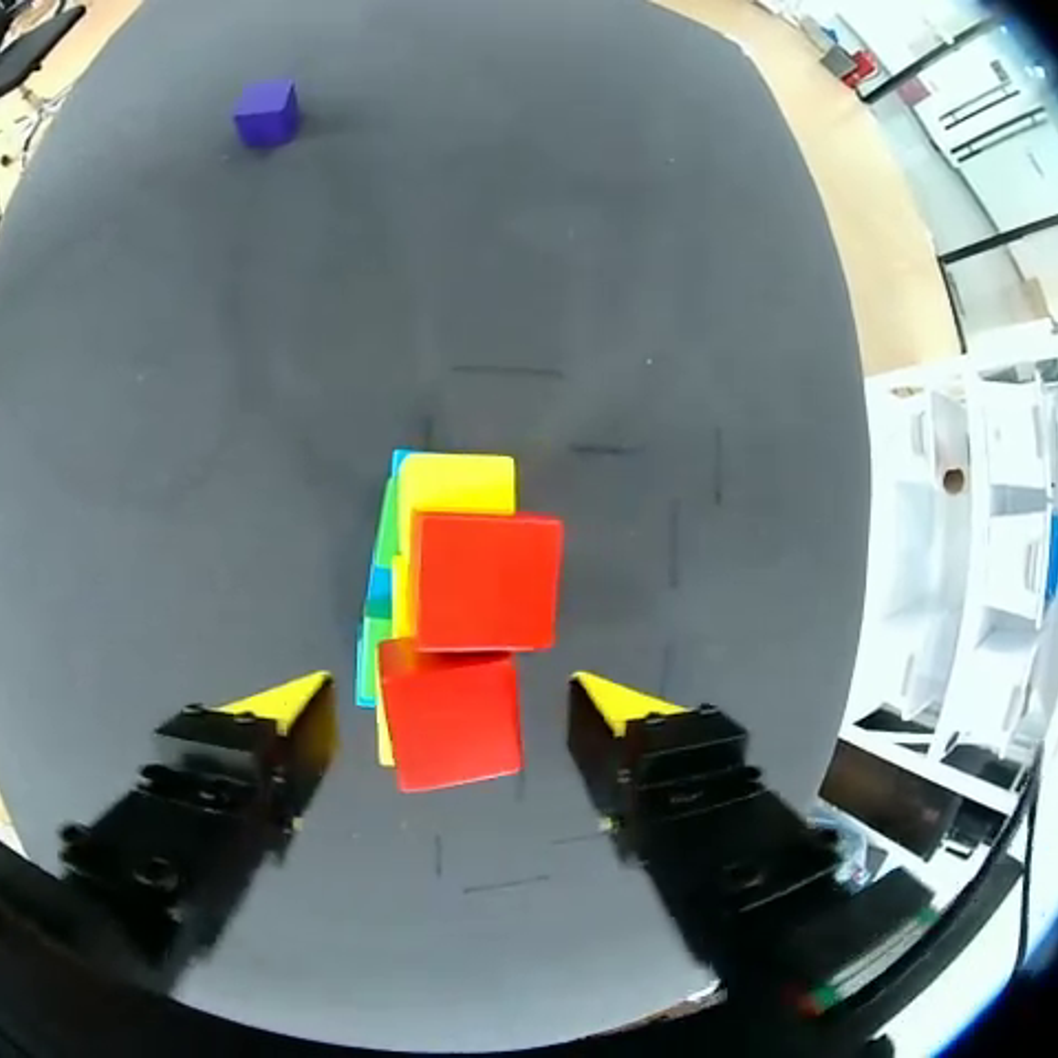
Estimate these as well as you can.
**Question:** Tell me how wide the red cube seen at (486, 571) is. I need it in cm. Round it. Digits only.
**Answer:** 3

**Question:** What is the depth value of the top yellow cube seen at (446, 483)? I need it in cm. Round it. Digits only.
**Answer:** 12

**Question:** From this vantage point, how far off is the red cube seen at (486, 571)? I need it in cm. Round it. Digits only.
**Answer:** 10

